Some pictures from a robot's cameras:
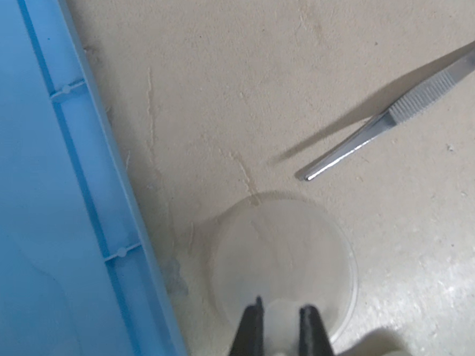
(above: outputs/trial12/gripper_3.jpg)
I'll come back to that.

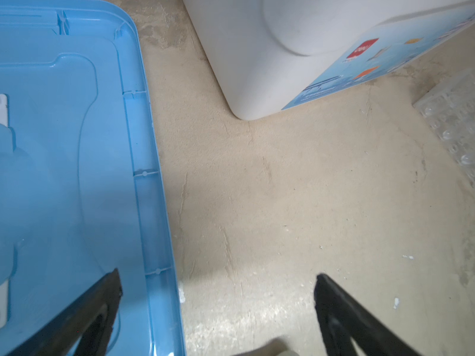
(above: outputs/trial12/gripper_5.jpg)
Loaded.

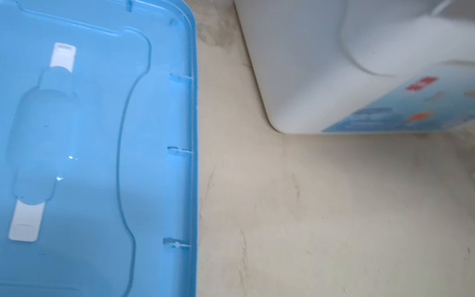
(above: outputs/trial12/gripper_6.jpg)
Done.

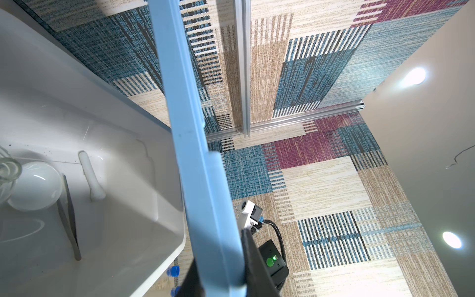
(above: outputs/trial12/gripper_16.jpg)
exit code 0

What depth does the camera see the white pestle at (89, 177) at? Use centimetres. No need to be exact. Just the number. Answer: 33
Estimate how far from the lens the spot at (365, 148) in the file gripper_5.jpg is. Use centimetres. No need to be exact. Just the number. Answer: 26
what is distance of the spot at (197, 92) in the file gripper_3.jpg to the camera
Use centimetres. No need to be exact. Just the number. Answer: 18
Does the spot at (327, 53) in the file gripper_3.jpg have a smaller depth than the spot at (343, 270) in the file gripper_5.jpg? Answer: yes
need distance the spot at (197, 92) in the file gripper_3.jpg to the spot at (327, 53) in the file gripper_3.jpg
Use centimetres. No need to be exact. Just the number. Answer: 7
